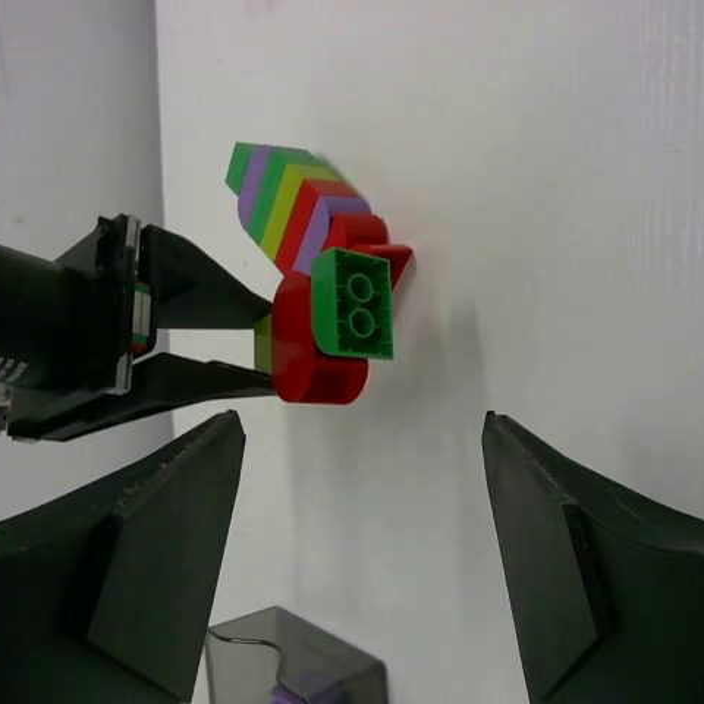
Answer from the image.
Query: Suppose a leash fixed at the camera lets a toy go as far as the green brick at column 354, row 311 at most. Could the toy get to the lime-green brick at column 242, row 150? Format: JSON
Result: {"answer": "no"}
Query: In a re-render with exponential distance fog, which would show stronger contrast, the lime-green brick at column 242, row 150 or the green brick at column 354, row 311? Format: JSON
Result: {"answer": "the green brick"}
Query: If the frame stays fixed, which way must the picture move to put the lime-green brick at column 242, row 150 in the centre, left or right? Format: JSON
Result: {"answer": "right"}
Query: If a tool sweeps the green brick at column 354, row 311 rightward in the camera image, does the green brick at column 354, row 311 get closer to the lime-green brick at column 242, row 150? Format: JSON
Result: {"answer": "no"}
